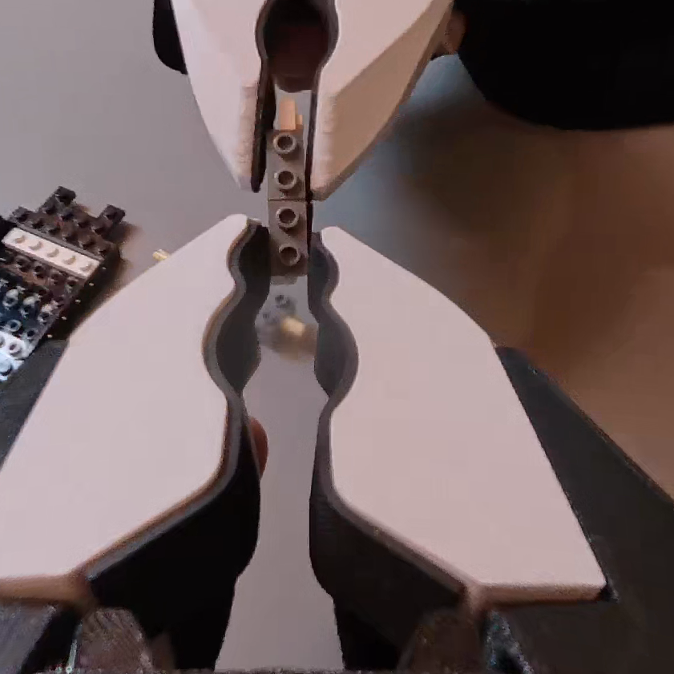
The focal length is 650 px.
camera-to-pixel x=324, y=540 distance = 0.074 m.
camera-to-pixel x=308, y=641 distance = 0.180 m.
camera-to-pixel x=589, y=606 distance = 0.067 m.
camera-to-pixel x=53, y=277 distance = 0.235 m.
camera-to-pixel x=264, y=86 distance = 0.131 m.
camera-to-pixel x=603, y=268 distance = 0.250 m.
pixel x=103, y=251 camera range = 0.235 m.
